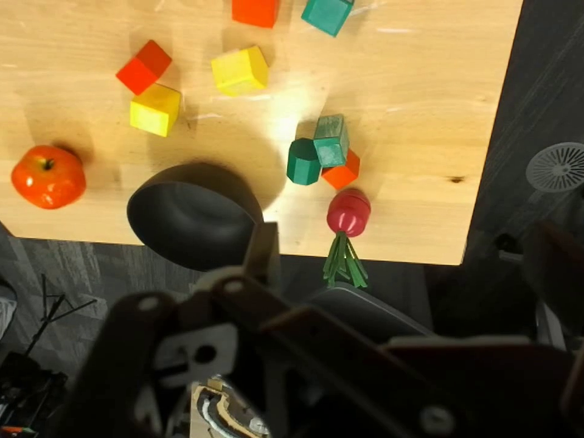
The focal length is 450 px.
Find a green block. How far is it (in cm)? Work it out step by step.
Position in the image: (303, 162)
Edge pixels: (302, 185), (306, 139)
Apparent size = √((306 − 302)² + (185 − 139)²) = 46 px
Physical size ≈ 5.2 cm
Depth = focal length × physical size / apparent size = 450 × 5.2 / 46 = 50.9 cm
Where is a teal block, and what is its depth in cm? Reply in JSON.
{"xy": [331, 139], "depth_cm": 45.0}
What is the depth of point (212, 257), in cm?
65.3
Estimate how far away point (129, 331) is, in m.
0.095
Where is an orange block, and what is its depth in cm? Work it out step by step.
Position in the image: (341, 170)
Edge pixels: (329, 184), (359, 158)
Apparent size = √((359 − 329)² + (184 − 158)²) = 40 px
Physical size ≈ 4.4 cm
Depth = focal length × physical size / apparent size = 450 × 4.4 / 40 = 49.5 cm
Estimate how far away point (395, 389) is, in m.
0.071
